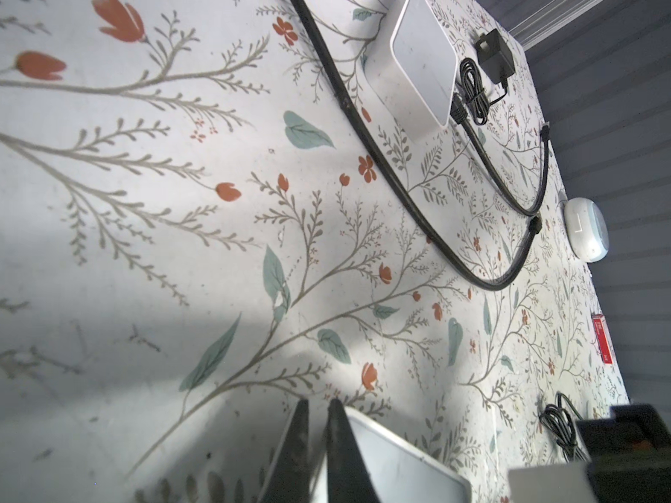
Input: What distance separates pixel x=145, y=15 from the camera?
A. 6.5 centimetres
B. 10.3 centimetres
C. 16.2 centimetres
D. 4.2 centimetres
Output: B
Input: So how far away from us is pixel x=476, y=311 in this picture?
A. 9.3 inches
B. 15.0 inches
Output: A
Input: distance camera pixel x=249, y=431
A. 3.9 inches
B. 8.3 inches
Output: A
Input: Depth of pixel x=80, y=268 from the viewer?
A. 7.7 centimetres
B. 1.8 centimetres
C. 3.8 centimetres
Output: A
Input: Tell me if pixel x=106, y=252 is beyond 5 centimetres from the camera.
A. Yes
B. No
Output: A
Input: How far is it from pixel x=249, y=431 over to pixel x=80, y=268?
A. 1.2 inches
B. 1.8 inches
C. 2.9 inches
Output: C
